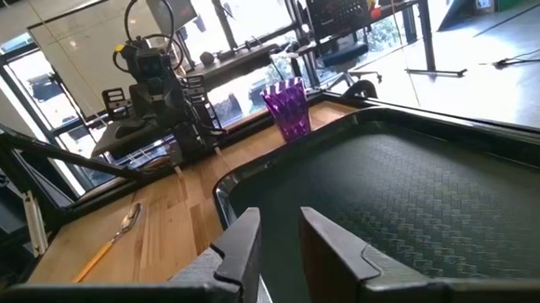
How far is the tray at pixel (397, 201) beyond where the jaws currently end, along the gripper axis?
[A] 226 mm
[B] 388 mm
[A] 226 mm
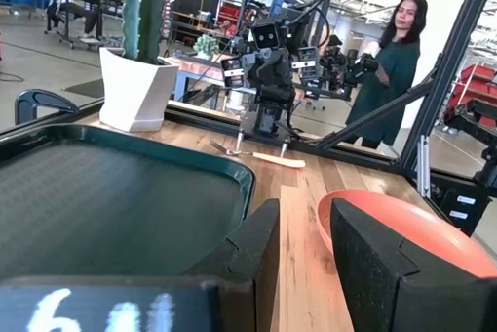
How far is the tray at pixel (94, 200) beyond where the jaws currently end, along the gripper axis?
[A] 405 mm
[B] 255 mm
[B] 255 mm
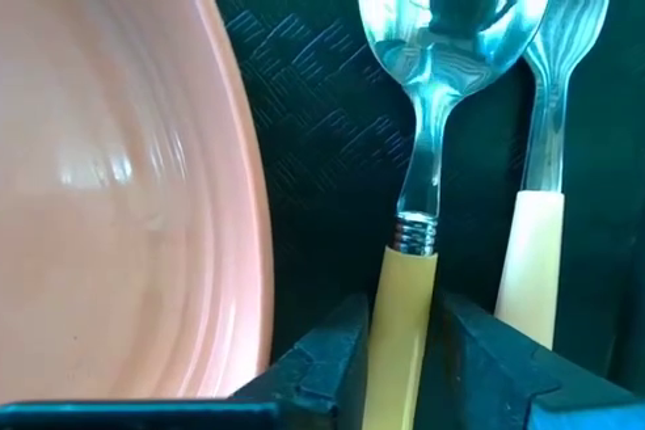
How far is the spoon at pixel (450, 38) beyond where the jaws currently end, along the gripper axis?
8 mm
